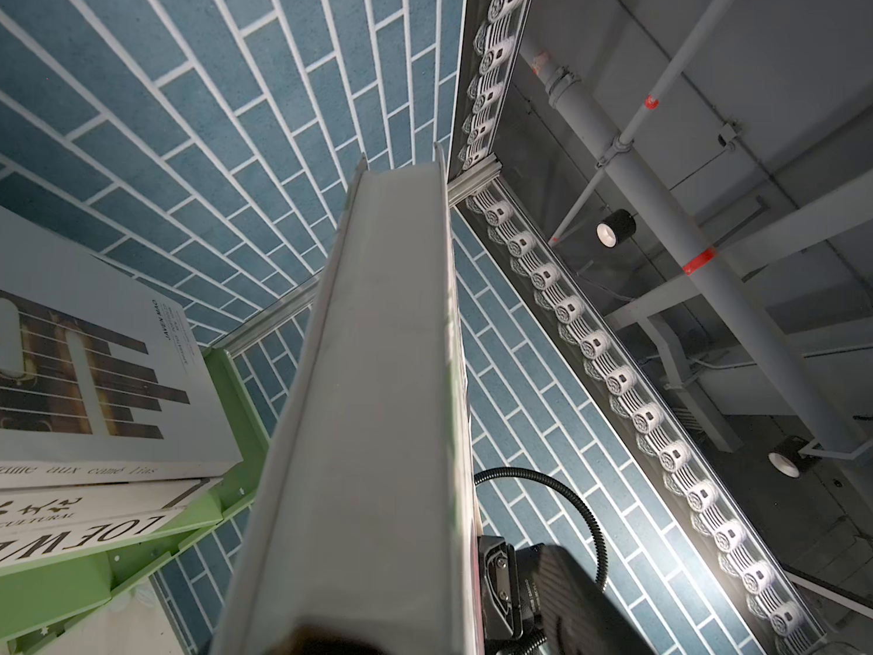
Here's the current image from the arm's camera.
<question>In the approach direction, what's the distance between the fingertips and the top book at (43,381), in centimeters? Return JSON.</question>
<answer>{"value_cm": 12.5}</answer>
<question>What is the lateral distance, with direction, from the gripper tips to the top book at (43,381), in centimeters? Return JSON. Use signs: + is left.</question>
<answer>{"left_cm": 20.5}</answer>
